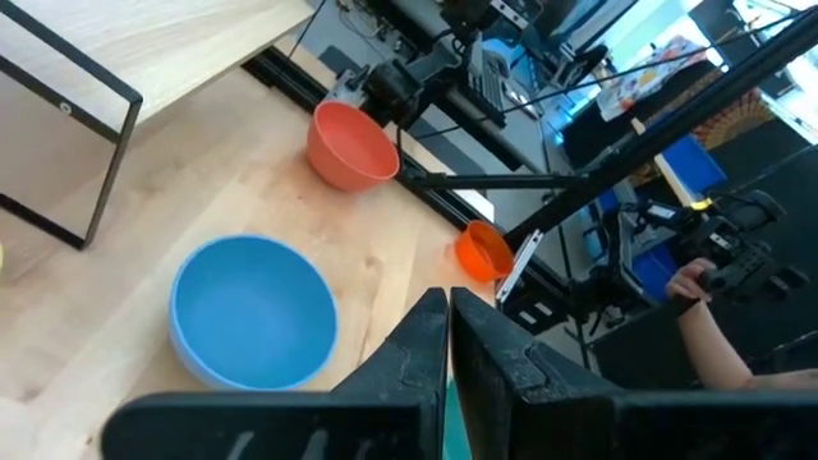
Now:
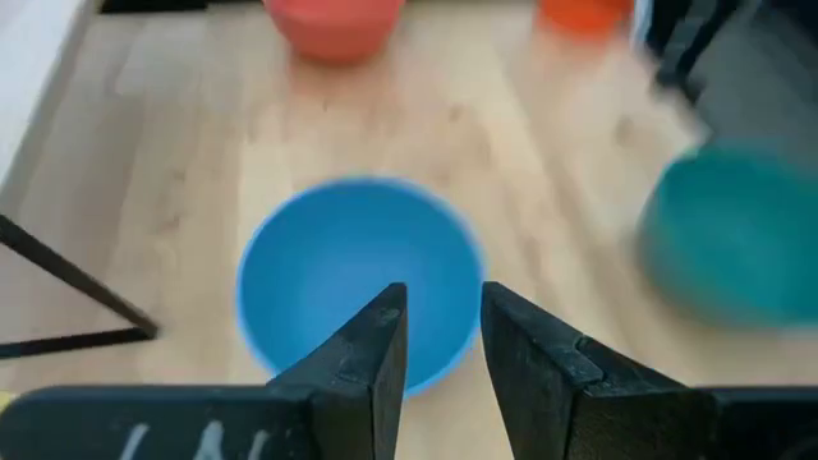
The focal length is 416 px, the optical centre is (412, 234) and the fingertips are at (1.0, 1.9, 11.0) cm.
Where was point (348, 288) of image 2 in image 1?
[236, 313]
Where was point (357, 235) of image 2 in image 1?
[267, 284]
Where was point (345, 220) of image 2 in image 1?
[269, 270]
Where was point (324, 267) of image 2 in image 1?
[231, 289]
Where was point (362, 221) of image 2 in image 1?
[278, 278]
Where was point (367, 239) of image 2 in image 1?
[271, 291]
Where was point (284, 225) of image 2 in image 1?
[232, 247]
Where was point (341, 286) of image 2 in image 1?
[233, 309]
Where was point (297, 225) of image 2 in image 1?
[240, 253]
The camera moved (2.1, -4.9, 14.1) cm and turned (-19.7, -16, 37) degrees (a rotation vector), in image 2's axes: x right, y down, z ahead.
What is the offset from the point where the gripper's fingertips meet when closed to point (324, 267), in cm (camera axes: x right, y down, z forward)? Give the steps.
Match in image 1: (231, 289)
Lens distortion: small
Without the rotation = (231, 289) rotated by (19.7, 16, -37) degrees = (372, 210)
Shift in y = 210 − 267 = -57 px
Pixels from centre = 210 − 234 = -24 px
Depth = (focal length × move down − pixels from centre × move ahead) / shift = (416 × (-4.9) − (-24) × 14.1) / (-57) = (-2038.4 − (-338.4)) / (-57) = -1700 / (-57) = 29.8 cm
Right of the camera = (x − centre x) × depth / focal length = (324 − 412) × 29.8 / 416 = -6.3 cm
Down from the camera = (y − centre y) × depth / focal length = (267 − 234) × 29.8 / 416 = 2.4 cm
Offset = (right, down, depth) − fingertips = (-6.3, 2.4, 29.8) − (1.0, 1.9, 11.0) = (-7.3, 0.5, 18.8) cm
Between the fingers? no
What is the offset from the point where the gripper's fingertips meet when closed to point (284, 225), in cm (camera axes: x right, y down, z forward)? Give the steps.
Match in image 1: (232, 247)
Lens distortion: small
Without the rotation = (232, 247) rotated by (19.7, 16, -37) degrees = (348, 179)
Shift in x = 348 − 284 = 64 px
Pixels from centre = 348 − 412 = -64 px
Depth = (focal length × move right − pixels from centre × move ahead) / shift = (416 × 2.1 − (-64) × 14.1) / 64 = (873.6 − (-902.4)) / 64 = 1776 / 64 = 27.8 cm
Right of the camera = (x − centre x) × depth / focal length = (284 − 412) × 27.8 / 416 = -8.6 cm
Down from the camera = (y − centre y) × depth / focal length = (225 − 234) × 27.8 / 416 = -0.6 cm
Offset = (right, down, depth) − fingertips = (-8.6, -0.6, 27.8) − (1.0, 1.9, 11.0) = (-9.6, -2.5, 16.8) cm
Between the fingers? no
